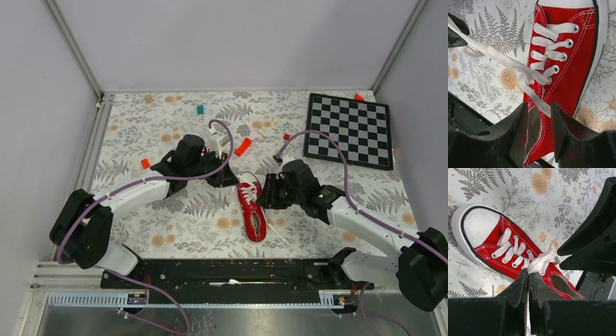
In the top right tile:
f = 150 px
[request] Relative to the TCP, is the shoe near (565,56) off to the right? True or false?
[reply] True
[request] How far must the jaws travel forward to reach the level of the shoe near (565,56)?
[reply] That'd be 0.051 metres.
